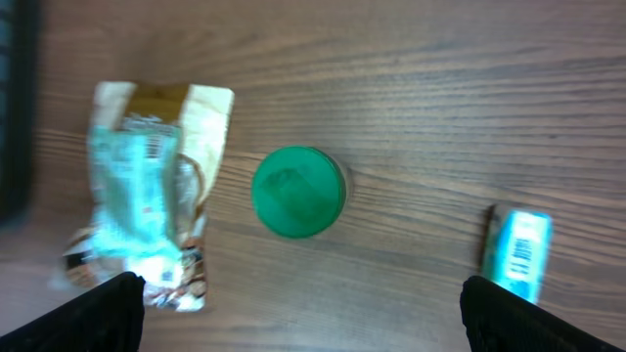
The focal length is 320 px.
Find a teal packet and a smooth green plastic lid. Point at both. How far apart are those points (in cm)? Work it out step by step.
Teal packet: at (520, 226), depth ~ 21.9 cm
Smooth green plastic lid: at (298, 182), depth ~ 22.1 cm
Offset in the image plane ~ 15.7 cm
Depth offset = 22.1 - 21.9 = 0.2 cm
Total distance = sqrt(offset in the image plane**2 + depth offset**2) = sqrt(15.7**2 + 0.2**2) = 15.7 cm
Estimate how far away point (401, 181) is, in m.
0.286
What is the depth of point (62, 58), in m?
0.369
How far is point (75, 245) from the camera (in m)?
0.313
